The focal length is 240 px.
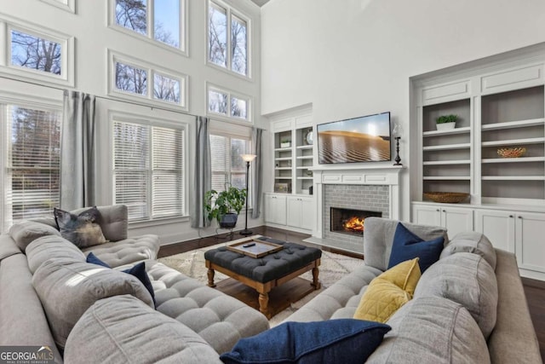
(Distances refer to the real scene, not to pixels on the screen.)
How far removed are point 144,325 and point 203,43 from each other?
216 inches

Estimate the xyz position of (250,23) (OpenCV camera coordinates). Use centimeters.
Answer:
(-53, -386, 593)

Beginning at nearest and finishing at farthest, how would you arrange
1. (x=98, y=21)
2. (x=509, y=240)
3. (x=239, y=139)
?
(x=509, y=240)
(x=98, y=21)
(x=239, y=139)

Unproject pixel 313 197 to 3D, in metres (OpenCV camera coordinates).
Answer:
(0.85, 0.31, 4.99)

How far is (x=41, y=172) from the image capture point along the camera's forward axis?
3320 millimetres

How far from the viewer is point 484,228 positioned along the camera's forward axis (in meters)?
3.18

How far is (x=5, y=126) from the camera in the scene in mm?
3049

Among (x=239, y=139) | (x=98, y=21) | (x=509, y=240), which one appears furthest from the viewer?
(x=239, y=139)

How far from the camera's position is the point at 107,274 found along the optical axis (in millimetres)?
954

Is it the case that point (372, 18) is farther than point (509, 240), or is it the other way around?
point (372, 18)

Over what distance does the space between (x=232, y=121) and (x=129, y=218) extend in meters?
2.87

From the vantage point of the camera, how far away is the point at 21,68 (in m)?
3.12

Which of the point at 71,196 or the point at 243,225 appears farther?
the point at 243,225

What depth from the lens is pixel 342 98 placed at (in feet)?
15.0

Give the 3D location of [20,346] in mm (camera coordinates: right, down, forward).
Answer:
(-763, 497, 735)

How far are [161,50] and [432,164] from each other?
16.4 ft

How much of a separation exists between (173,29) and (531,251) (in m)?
6.47

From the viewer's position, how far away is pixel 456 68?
3488 millimetres

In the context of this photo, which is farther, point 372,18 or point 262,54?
point 262,54

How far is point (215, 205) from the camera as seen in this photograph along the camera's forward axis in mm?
5012

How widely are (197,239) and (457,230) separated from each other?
4.31 m

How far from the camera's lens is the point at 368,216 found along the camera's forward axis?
435cm

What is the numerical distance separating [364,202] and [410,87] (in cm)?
198
